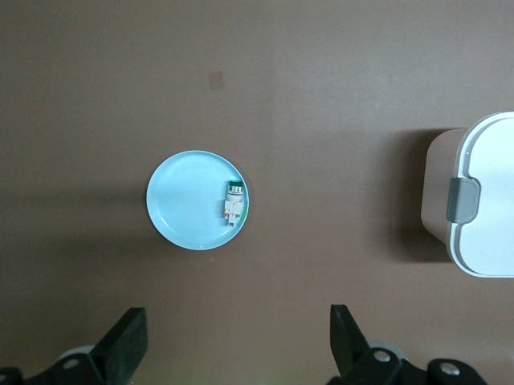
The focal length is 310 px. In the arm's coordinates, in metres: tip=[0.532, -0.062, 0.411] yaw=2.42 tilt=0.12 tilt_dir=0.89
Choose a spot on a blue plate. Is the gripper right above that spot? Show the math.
Blue plate: at (186, 192)
Spot straight below the gripper: (252, 183)
Offset right in the image ~ -0.122 m
Offset up in the image ~ -0.016 m
Image right, in the arm's axes = (cos(yaw), sin(yaw)) = (cos(2.42), sin(2.42)) = (-0.751, 0.661)
Image up, in the arm's axes = (-sin(yaw), cos(yaw)) = (-0.661, -0.751)
Move = offset right * image right + offset up * image up = -0.122 * (-0.751, 0.661) + (-0.016) * (-0.661, -0.751) = (0.102, -0.069) m
Target = tip + move = (0.532, -0.062) + (0.102, -0.069) = (0.634, -0.131) m
Distance to move = sqrt(0.102**2 + (-0.069)**2) = 0.123 m
Lined up (within 0.02 m)? 0.123 >= 0.02, so no
